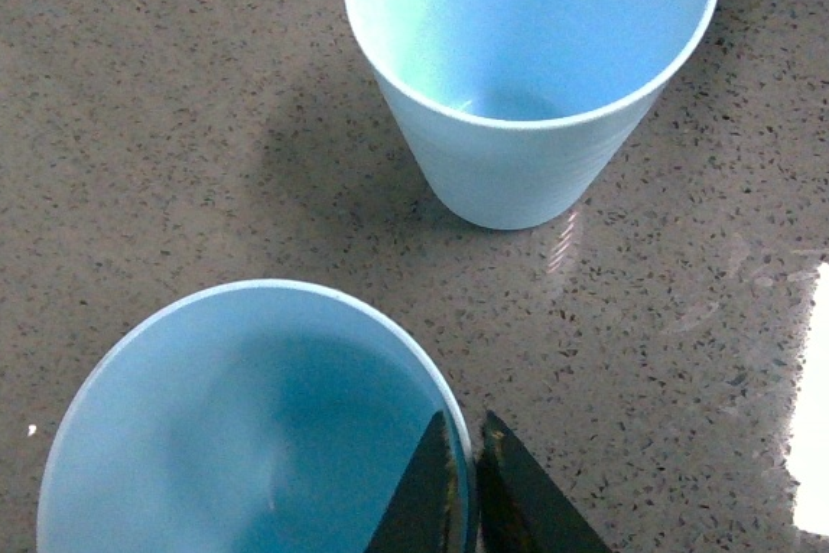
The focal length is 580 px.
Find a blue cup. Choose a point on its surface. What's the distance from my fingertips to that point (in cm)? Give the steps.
Where the fingertips would meet: at (453, 420), depth ≈ 10.2 cm
Blue cup: at (231, 452), depth ≈ 15.0 cm
Ahead = object depth - fingertip depth = 15.0 - 10.2 = 4.8 cm
Right of the fingertips ≈ -5.3 cm
Down from the fingertips ≈ 1.9 cm
Straight-line distance = sqrt(ahead^2 + right^2 + down^2) = sqrt(4.8^2 + (-5.3)^2 + 1.9^2) = 7.4 cm
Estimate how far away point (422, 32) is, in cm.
15.9
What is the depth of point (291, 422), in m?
0.16
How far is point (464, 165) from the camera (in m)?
0.14
